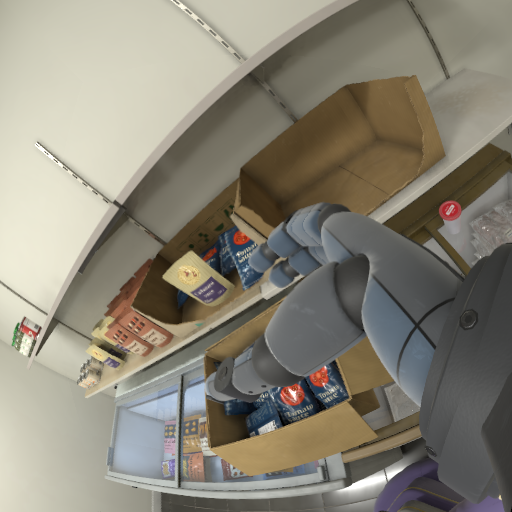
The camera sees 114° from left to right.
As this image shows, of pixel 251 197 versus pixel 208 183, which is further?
pixel 208 183

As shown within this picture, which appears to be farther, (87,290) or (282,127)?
(87,290)

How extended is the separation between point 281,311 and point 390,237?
0.042m

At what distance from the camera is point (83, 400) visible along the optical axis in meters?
1.782

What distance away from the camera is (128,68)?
541 millimetres

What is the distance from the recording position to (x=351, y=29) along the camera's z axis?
1.679ft

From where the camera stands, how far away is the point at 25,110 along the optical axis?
526 millimetres

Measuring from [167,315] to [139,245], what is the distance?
327 mm

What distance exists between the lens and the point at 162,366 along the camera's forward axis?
4.335ft

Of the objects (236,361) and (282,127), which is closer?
(236,361)

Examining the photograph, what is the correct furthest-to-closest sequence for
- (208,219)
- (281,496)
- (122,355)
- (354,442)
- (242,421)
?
(122,355)
(208,219)
(242,421)
(281,496)
(354,442)

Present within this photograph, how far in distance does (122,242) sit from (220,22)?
0.851m

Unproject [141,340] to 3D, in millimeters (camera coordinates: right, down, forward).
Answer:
(-429, 317, 862)

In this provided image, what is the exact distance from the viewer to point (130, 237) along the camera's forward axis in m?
0.919

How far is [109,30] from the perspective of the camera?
0.447 metres

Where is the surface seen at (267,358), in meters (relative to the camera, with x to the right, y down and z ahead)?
(0.004, 0.035, 0.083)

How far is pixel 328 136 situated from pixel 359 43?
33.5cm

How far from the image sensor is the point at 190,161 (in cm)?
76.2

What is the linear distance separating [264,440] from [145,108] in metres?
0.949

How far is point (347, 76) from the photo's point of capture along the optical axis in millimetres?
614

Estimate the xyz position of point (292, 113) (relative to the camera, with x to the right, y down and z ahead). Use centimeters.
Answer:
(10.9, -42.6, 68.1)

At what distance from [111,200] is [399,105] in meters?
0.936

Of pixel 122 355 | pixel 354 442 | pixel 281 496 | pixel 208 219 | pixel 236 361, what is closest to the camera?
pixel 236 361
